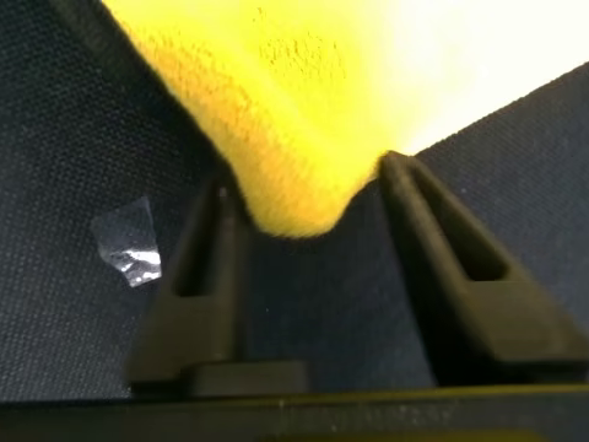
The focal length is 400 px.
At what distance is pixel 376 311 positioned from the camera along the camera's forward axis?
0.159 meters

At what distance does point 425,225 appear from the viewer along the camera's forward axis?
0.328 feet

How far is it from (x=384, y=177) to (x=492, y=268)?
0.141ft

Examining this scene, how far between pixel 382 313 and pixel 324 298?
0.029 m

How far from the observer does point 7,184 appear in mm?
91

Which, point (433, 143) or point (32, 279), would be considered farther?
point (433, 143)

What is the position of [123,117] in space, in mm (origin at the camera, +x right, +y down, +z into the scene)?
(-44, -27, 97)

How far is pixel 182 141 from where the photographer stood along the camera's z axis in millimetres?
106

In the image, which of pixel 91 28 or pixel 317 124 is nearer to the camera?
pixel 91 28

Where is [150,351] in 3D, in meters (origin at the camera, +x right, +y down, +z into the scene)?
(-0.027, 0.025, 0.073)

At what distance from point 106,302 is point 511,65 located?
155 mm

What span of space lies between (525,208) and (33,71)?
18.5 centimetres

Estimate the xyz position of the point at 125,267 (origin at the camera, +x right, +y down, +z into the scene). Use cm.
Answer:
(-4.9, 1.3, 11.0)

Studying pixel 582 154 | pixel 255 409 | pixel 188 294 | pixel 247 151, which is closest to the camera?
pixel 255 409

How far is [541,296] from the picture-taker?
83mm

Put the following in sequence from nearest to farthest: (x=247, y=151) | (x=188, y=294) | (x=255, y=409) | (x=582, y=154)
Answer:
(x=255, y=409) → (x=188, y=294) → (x=247, y=151) → (x=582, y=154)

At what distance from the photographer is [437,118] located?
13.8cm

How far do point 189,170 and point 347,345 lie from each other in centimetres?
9.4

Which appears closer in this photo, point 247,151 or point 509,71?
point 247,151

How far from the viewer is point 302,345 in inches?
5.85

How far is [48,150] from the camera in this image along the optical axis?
9.3cm

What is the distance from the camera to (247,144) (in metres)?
0.108

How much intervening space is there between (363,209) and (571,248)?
0.122m
